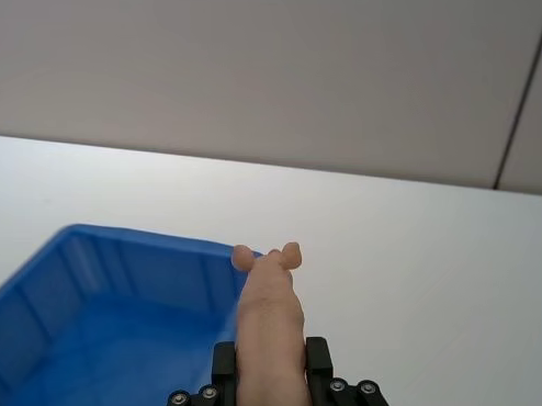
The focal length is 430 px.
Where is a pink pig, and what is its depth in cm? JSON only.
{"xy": [273, 399], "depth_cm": 14.6}
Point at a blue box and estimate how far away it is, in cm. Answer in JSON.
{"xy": [66, 367], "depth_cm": 32.9}
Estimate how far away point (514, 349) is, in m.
0.319
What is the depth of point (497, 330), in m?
0.333
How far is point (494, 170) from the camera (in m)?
0.473
